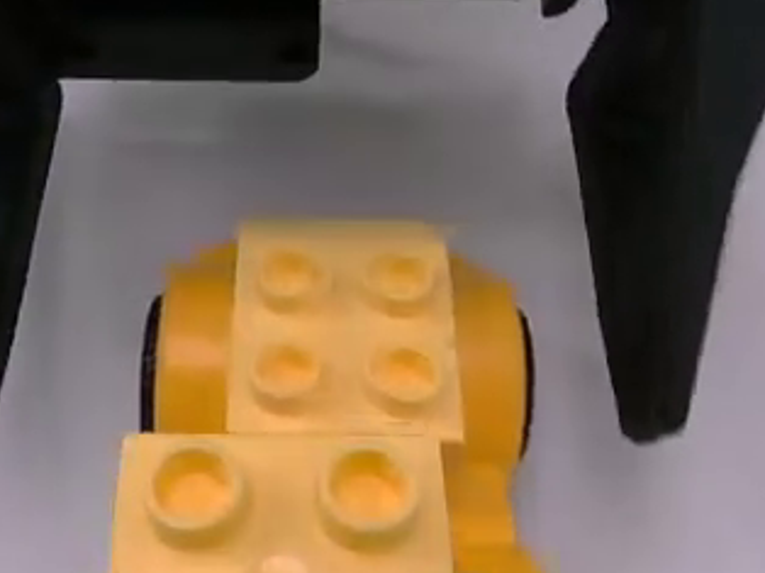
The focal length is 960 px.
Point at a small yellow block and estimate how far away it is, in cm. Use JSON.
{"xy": [342, 332], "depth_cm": 13.3}
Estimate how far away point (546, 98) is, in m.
0.222
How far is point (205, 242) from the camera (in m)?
0.196
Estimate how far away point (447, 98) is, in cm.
22.2
